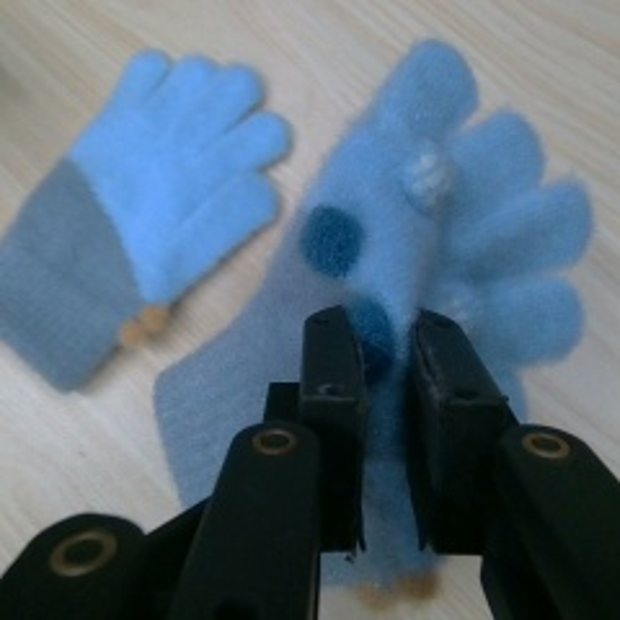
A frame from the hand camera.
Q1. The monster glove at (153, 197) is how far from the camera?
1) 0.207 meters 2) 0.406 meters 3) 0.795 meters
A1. 1)

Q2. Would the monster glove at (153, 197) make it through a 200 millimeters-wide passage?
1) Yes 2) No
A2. 1)

